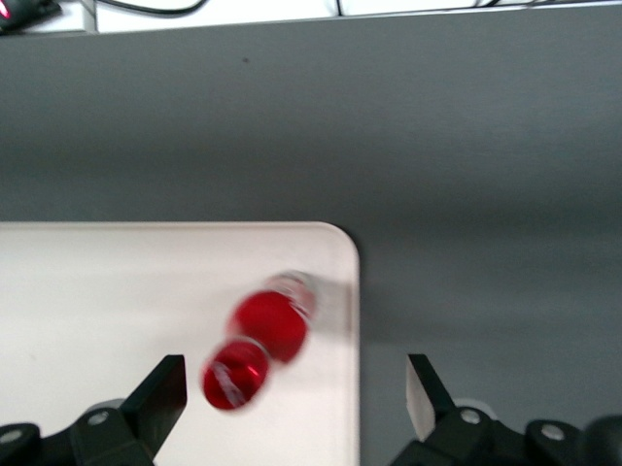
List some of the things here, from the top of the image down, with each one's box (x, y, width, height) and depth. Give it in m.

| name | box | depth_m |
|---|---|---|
| white tray | [0, 223, 359, 243] | 0.349 |
| red plastic bottle | [202, 272, 114, 138] | 0.232 |

